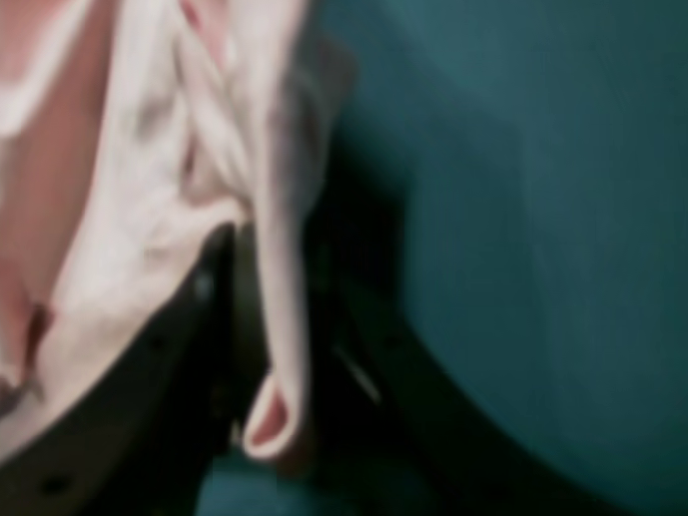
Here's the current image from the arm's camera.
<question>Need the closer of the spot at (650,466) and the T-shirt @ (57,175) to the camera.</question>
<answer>When the spot at (650,466) and the T-shirt @ (57,175) are compared by distance to the camera, the closer is the spot at (650,466).</answer>
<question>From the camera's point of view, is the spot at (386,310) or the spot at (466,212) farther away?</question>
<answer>Depth comparison of the spot at (466,212) and the spot at (386,310): the farther is the spot at (466,212).</answer>
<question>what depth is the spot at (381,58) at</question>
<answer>The camera sees the spot at (381,58) at a depth of 12.8 cm.</answer>
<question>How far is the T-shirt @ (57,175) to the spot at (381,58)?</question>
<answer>From the T-shirt @ (57,175) to the spot at (381,58) it is 11.8 cm.</answer>
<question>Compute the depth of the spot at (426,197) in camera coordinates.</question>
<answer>The estimated depth of the spot at (426,197) from the camera is 12.2 cm.</answer>
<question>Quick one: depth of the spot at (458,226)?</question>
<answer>The distance between the lens and the spot at (458,226) is 11.7 cm.</answer>
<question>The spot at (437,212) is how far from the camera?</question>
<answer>The depth of the spot at (437,212) is 12.0 cm.</answer>
